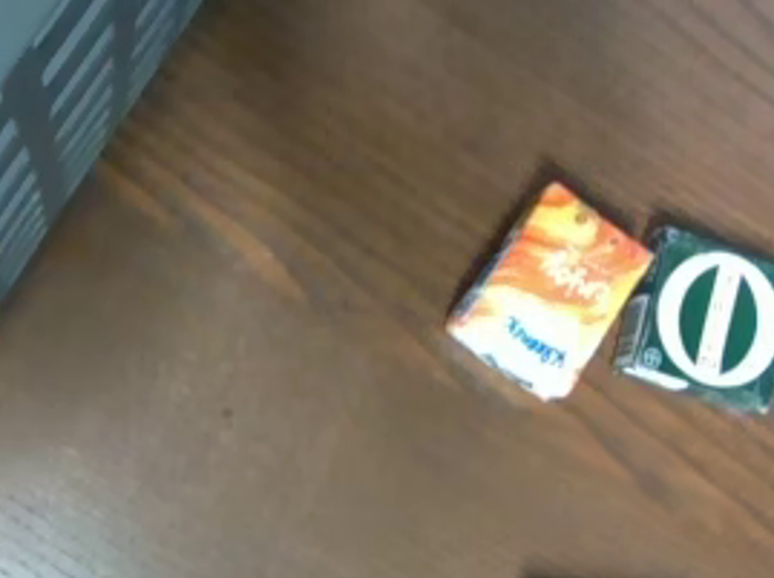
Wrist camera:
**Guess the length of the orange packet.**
~7.6 cm

